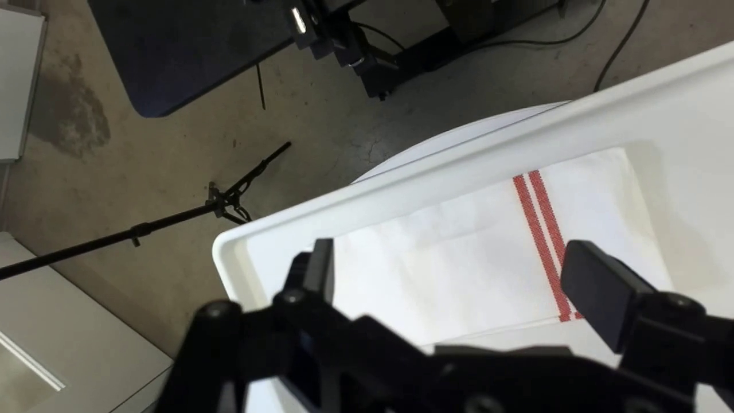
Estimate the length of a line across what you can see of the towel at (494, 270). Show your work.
Physical span ≈ 15.0 cm
Edge pixels: (470, 193), (513, 328)
Apparent span = √((513 − 470)² + (328 − 193)²) = 142 px
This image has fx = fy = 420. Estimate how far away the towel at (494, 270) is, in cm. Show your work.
Depth = focal length × physical span / apparent span = 420 × 15.0 / 142 = 44.4 cm
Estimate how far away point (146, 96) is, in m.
0.40
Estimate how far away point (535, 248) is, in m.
0.42
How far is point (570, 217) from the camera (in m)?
0.40
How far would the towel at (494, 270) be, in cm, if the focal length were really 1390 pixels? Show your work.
Depth = focal length × physical span / apparent span = 1390 × 15.0 / 142 = 146.8 cm
